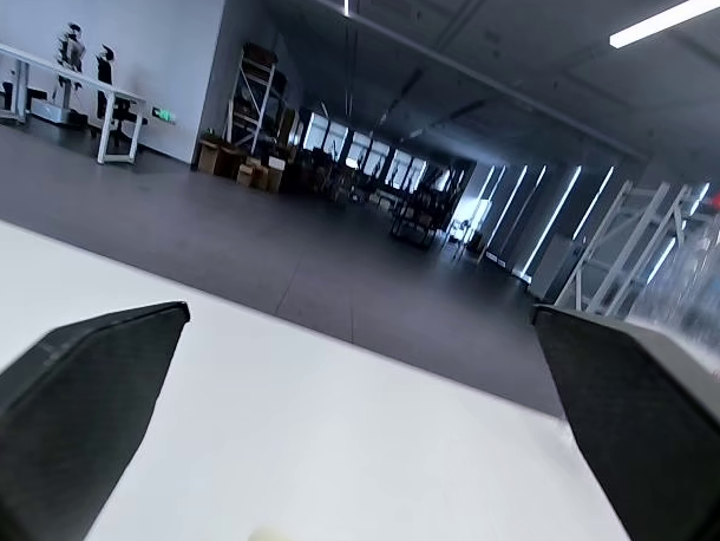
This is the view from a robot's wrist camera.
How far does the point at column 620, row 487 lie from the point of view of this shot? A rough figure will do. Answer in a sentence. From the viewpoint of this photo, the point at column 620, row 487 is 6 centimetres away.
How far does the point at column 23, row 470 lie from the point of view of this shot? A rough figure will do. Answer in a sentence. From the viewpoint of this photo, the point at column 23, row 470 is 5 centimetres away.
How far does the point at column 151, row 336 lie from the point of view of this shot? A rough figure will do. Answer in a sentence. From the viewpoint of this photo, the point at column 151, row 336 is 8 centimetres away.
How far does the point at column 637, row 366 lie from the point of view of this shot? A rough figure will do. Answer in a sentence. From the viewpoint of this photo, the point at column 637, row 366 is 6 centimetres away.
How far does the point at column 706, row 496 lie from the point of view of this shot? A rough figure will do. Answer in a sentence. From the viewpoint of this photo, the point at column 706, row 496 is 5 centimetres away.
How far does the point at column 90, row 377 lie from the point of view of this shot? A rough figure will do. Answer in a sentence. From the viewpoint of this photo, the point at column 90, row 377 is 6 centimetres away.
